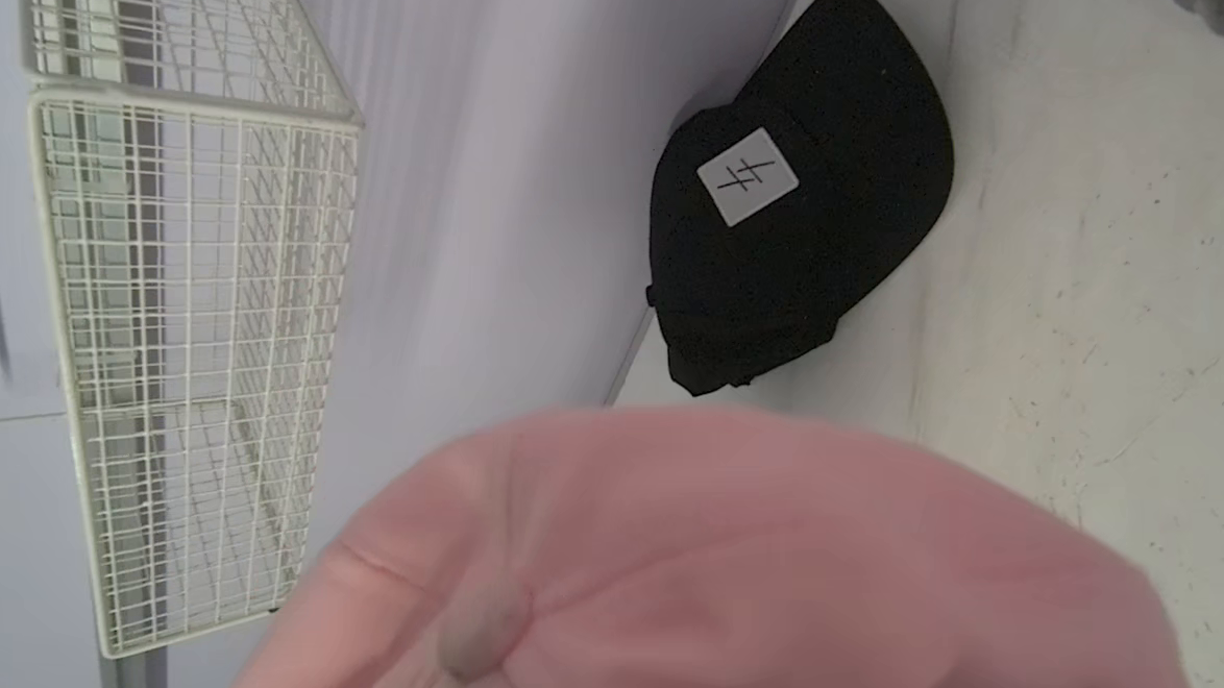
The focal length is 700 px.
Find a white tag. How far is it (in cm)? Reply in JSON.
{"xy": [745, 175], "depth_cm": 44.9}
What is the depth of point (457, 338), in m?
0.560
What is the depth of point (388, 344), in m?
0.530
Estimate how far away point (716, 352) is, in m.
0.463
